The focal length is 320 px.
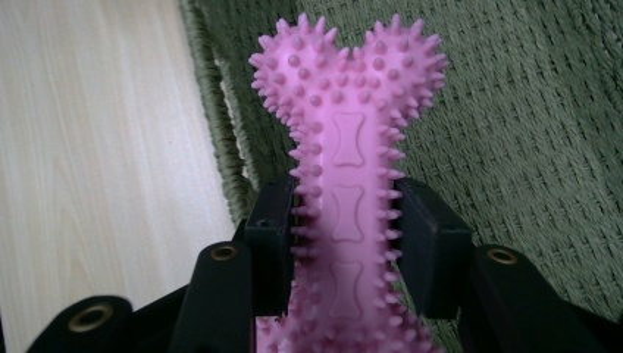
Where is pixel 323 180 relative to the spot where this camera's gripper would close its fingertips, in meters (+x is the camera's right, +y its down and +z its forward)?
(-0.006, -0.008, -0.033)

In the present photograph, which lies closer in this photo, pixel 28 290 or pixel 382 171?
pixel 382 171

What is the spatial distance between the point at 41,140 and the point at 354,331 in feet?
1.041

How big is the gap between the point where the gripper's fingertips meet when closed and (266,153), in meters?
0.131

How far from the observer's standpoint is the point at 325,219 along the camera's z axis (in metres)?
0.078

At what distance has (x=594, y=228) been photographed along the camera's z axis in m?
0.218

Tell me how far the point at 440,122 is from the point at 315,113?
0.183 metres

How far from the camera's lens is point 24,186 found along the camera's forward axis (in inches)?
10.49

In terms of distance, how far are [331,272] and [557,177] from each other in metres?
0.227

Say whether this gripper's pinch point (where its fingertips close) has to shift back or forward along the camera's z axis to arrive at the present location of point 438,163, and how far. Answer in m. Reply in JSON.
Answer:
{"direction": "forward", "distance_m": 0.120}

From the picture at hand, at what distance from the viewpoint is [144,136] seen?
262 mm

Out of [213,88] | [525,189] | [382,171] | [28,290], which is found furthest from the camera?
[28,290]

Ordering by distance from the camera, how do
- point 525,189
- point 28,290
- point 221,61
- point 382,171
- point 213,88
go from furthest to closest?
point 28,290 → point 525,189 → point 221,61 → point 213,88 → point 382,171

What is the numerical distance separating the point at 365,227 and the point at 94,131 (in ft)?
0.908

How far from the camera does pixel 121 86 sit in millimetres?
269

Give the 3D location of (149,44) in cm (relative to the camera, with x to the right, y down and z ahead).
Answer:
(-13.8, -11.4, 27.1)

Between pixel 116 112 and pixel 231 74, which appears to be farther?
pixel 116 112

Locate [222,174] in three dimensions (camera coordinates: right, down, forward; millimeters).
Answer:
(-35, -1, 126)

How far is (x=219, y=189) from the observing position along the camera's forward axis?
25.0cm

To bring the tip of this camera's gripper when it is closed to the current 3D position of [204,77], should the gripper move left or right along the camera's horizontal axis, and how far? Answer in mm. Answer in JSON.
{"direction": "left", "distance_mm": 53}

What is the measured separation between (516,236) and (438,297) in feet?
0.628

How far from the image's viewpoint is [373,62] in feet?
0.261

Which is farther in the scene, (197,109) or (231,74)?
(197,109)

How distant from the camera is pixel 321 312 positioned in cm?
7.4

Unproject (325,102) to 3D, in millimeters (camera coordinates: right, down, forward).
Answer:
(4, -19, 81)

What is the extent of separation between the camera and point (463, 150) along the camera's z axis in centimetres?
23.2

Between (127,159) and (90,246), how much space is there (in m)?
0.075
